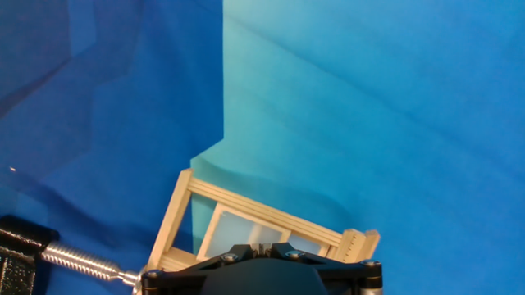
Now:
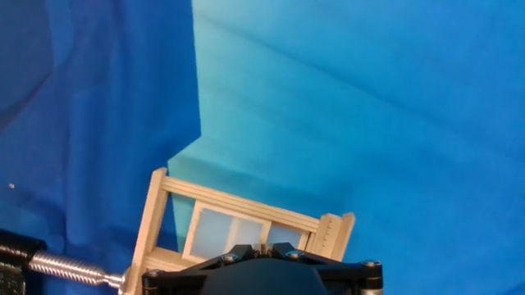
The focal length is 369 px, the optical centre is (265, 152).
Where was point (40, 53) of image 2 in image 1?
[64, 43]
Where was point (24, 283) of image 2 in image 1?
[34, 273]
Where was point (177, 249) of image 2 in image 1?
[192, 250]
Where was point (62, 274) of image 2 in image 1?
[76, 267]
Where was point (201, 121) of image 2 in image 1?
[223, 123]
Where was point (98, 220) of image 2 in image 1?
[112, 215]
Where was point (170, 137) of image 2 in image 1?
[191, 137]
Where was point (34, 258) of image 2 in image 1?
[48, 248]
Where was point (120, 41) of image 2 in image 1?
[148, 37]
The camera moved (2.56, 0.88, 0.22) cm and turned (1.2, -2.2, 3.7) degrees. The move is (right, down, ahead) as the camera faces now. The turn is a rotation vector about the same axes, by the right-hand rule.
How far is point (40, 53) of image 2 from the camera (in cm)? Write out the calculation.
Match in image 1: (64, 43)
Lens distortion: small
With the camera's turn undone = (64, 43) rotated by (-1.2, 2.2, -3.7) degrees = (77, 66)
Disparity in x = 77 − 40 = 37 px
Pixels from centre = 77 − 265 = -188 px
Depth = (focal length × move right − pixels from centre × move ahead) / disparity = (369 × 2.56 − (-188) × 0.22) / 37 = (944.64 − (-41.36)) / 37 = 986 / 37 = 26.6 cm
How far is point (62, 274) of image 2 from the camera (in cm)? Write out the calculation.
Match in image 1: (76, 267)
Lens distortion: small
With the camera's turn undone = (76, 267) rotated by (-1.2, 2.2, -3.7) degrees = (100, 285)
Disparity in x = 100 − 62 = 38 px
Pixels from centre = 100 − 265 = -165 px
Depth = (focal length × move right − pixels from centre × move ahead) / disparity = (369 × 2.56 − (-165) × 0.22) / 38 = (944.64 − (-36.3)) / 38 = 980.94 / 38 = 25.8 cm
